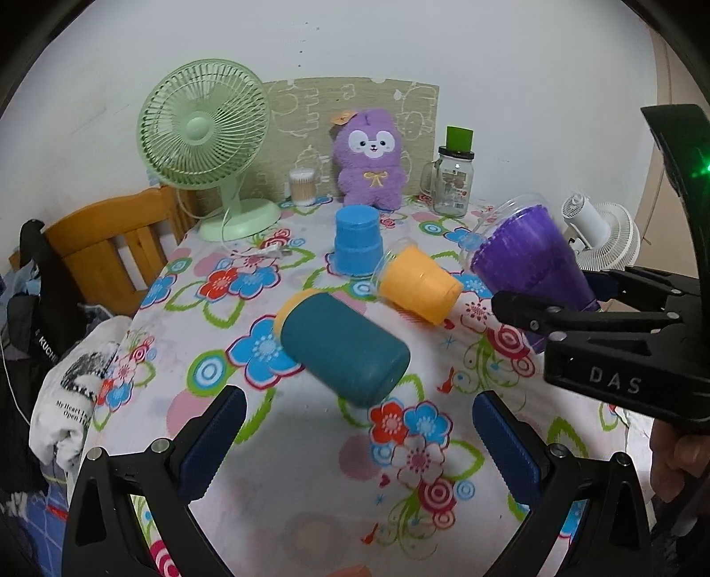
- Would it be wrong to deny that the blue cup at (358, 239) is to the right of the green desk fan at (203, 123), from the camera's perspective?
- yes
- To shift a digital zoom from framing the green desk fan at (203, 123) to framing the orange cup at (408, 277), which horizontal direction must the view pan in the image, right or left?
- right
